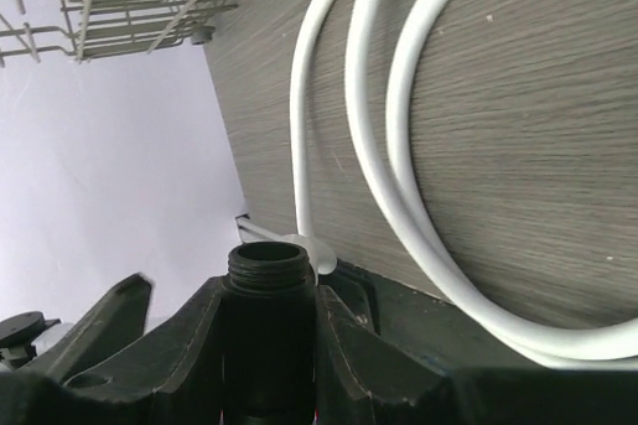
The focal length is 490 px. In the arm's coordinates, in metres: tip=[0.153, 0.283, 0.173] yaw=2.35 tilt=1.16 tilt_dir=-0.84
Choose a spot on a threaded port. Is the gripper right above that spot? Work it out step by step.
Threaded port: at (264, 268)
Spot straight below the gripper: (630, 168)
Offset right in the picture ~ 0.011 m (as if seen from straight overhead; perspective puts the point's pixel left of the landing spot)
Offset up in the picture ~ 0.030 m (as if seen from straight overhead; perspective puts the point's pixel below the landing spot)
Picture right, in the arm's axes = (cos(yaw), sin(yaw)) = (cos(2.35), sin(2.35)) = (-0.703, 0.711)
Picture up, in the arm's axes = (-sin(yaw), cos(yaw)) = (-0.711, -0.703)
Move = offset right * picture right + offset up * picture up = 0.011 * (-0.703, 0.711) + 0.030 * (-0.711, -0.703) = (-0.029, -0.013) m
Target = tip + move = (0.153, 0.283) + (-0.029, -0.013) = (0.124, 0.270) m
Length of the move = sqrt((-0.029)**2 + (-0.013)**2) = 0.032 m
Lined up (within 0.02 m)? 0.032 >= 0.02, so no
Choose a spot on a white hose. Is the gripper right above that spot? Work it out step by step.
White hose: at (555, 348)
Spot straight below the gripper: (630, 168)
Offset right in the picture ~ 0.027 m (as if seen from straight overhead; perspective puts the point's pixel left of the landing spot)
Offset up in the picture ~ -0.085 m
Picture right, in the arm's axes = (cos(yaw), sin(yaw)) = (cos(2.35), sin(2.35)) = (-0.703, 0.711)
Picture up, in the arm's axes = (-sin(yaw), cos(yaw)) = (-0.711, -0.703)
Move = offset right * picture right + offset up * picture up = 0.027 * (-0.703, 0.711) + (-0.085) * (-0.711, -0.703) = (0.041, 0.079) m
Target = tip + move = (0.153, 0.283) + (0.041, 0.079) = (0.194, 0.362) m
Length of the move = sqrt(0.041**2 + 0.079**2) = 0.089 m
Lined up (within 0.02 m)? 0.089 >= 0.02, so no
